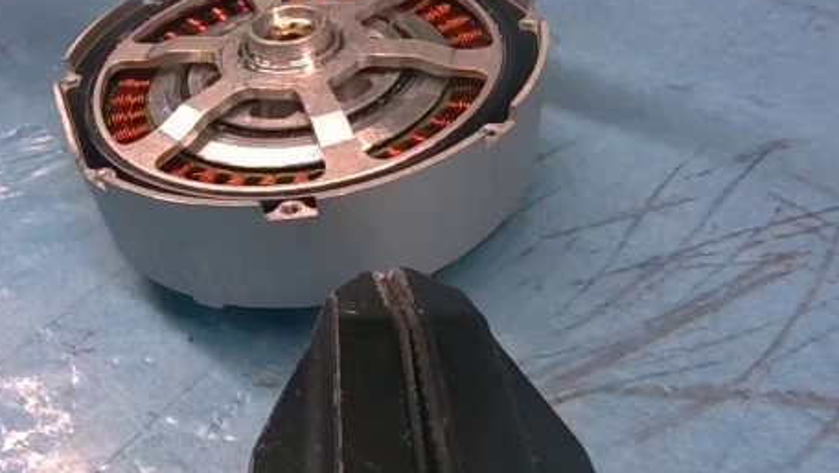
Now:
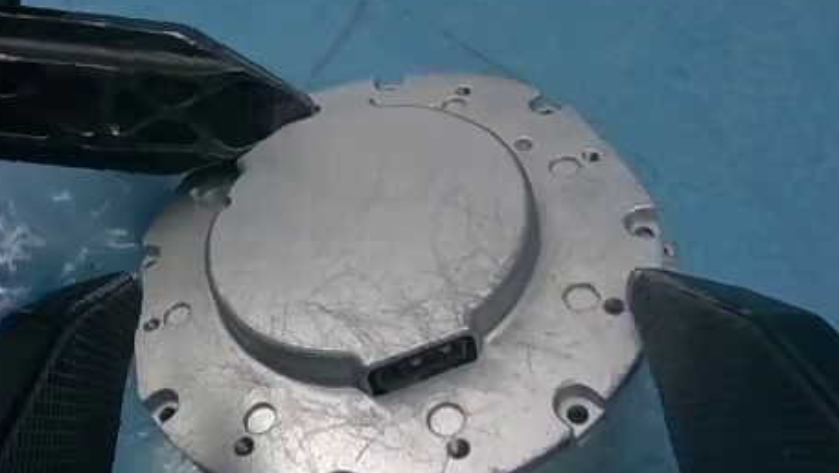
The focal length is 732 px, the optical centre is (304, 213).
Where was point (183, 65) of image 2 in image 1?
moved
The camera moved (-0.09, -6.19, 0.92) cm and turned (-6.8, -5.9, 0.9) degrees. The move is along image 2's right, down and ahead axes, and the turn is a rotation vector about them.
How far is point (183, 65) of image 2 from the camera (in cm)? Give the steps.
In image 1: it moved, so can't triangulate
Estimated depth ≈ 12.8 cm
